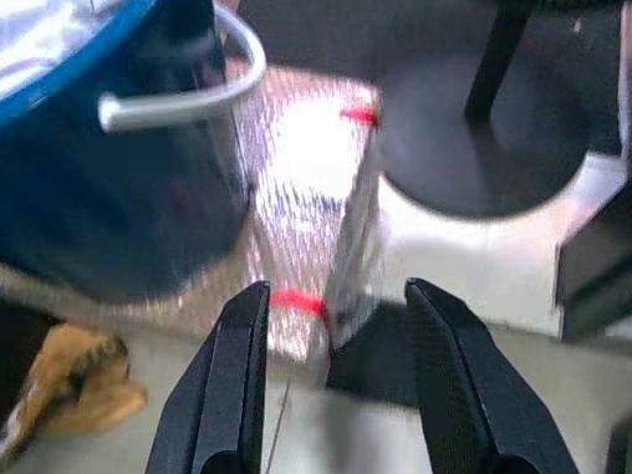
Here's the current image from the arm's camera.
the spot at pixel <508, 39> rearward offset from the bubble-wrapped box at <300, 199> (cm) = 18
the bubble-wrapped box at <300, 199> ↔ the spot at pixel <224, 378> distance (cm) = 38
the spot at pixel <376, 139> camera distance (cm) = 50
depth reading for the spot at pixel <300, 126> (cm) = 49
